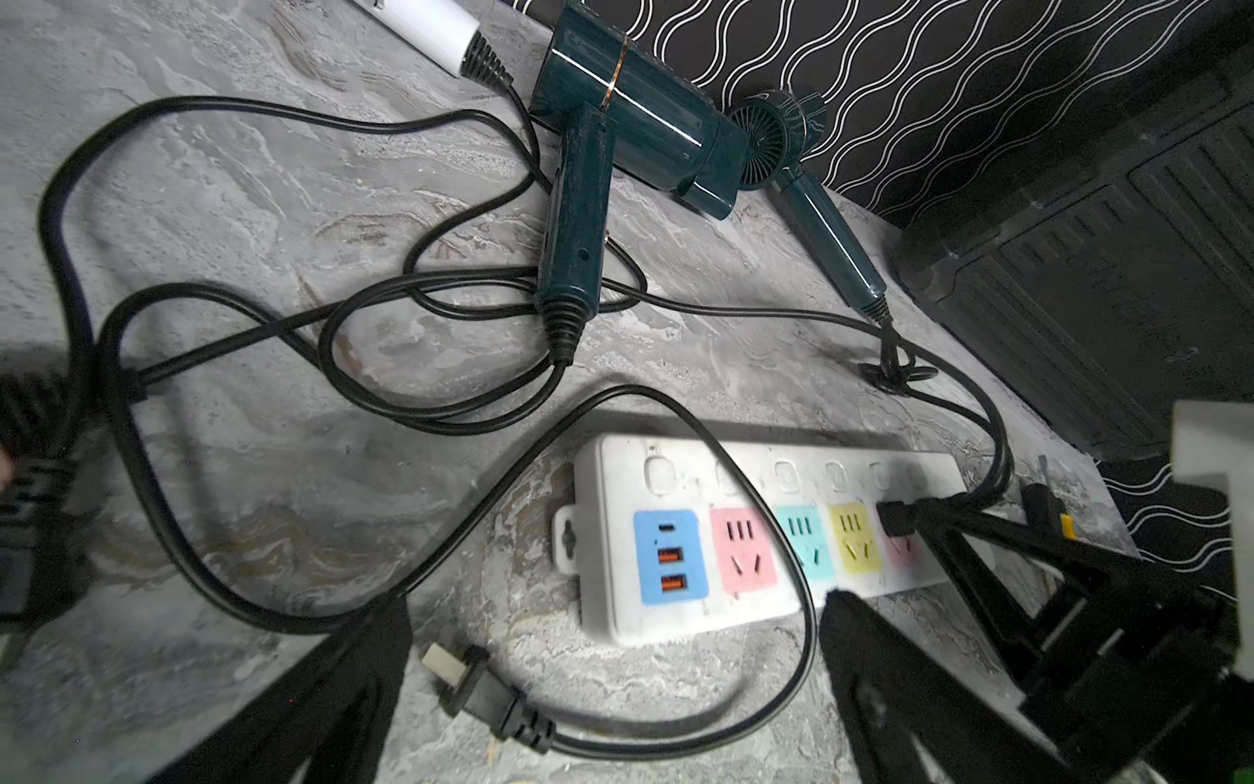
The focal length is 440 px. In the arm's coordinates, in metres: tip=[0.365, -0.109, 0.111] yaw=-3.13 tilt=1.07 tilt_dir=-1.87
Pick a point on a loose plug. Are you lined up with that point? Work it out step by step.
Loose plug: pixel (475, 686)
Spot straight below the gripper: (493, 627)
Offset right in the image: about -0.010 m
Offset up in the image: about -0.016 m
Image right, in the arm's axes = (cos(yaw), sin(yaw)) = (cos(-3.13), sin(-3.13)) = (-1.000, -0.012)
Image up, in the arm's axes = (-sin(yaw), cos(yaw)) = (0.012, -1.000)
Move = offset right * image right + offset up * image up = -0.010 * (-1.000, -0.012) + (-0.016) * (0.012, -1.000) = (0.010, 0.016) m
Goal = tip + move = (0.365, -0.109) + (0.010, 0.016) = (0.375, -0.093) m
Distance to move = sqrt(0.010^2 + 0.016^2) = 0.019 m
Lined up (within 0.02 m)? 0.019 < 0.02, so yes
